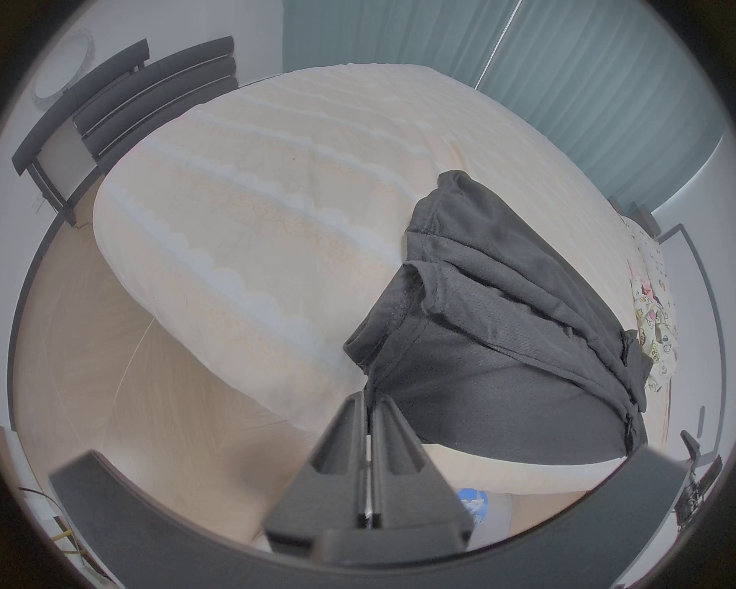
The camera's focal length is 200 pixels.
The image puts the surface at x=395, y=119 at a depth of 9.0 inches.
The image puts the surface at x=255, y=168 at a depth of 5.6 inches.
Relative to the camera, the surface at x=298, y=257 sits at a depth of 4.8 inches.
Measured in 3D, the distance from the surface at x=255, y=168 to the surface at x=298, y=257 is 4.2 inches.
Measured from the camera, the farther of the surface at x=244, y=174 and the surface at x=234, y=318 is the surface at x=244, y=174.
